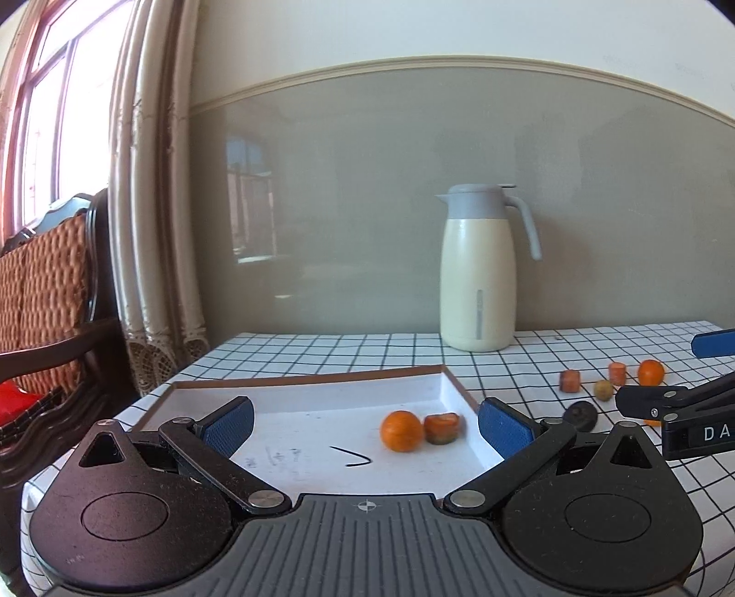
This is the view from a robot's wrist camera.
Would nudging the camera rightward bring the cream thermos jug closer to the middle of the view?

Yes

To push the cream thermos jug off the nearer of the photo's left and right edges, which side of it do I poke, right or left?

Left

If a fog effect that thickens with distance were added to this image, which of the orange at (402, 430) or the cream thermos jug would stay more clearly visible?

The orange

